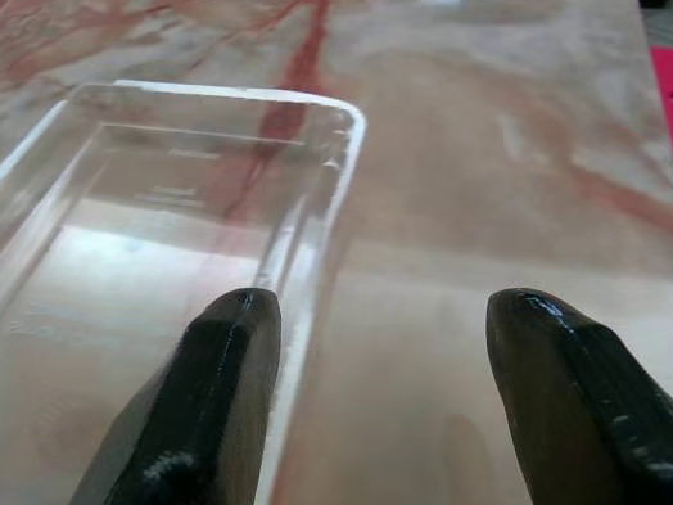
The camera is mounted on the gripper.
camera-to-pixel (168,198) distance: 0.170 metres
camera-to-pixel (547,273) distance: 0.146 metres
camera-to-pixel (389,100) distance: 0.201 metres
camera-to-pixel (513,147) distance: 0.182 metres
